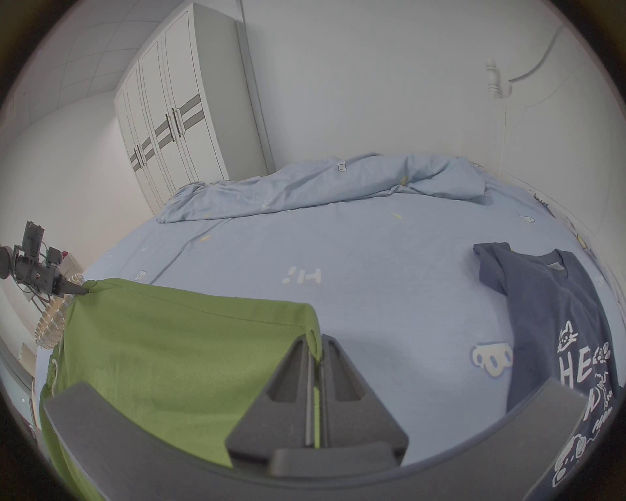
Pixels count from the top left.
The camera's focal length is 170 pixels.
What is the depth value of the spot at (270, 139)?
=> 126.8 cm.
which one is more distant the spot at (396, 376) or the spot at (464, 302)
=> The spot at (464, 302).
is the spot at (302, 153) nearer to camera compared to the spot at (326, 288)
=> No.
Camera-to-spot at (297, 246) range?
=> 27.8 cm.
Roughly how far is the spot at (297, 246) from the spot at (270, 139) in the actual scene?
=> 141.1 cm.
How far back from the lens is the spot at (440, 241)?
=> 22.5 cm.
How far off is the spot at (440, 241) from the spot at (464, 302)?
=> 11.7 cm.
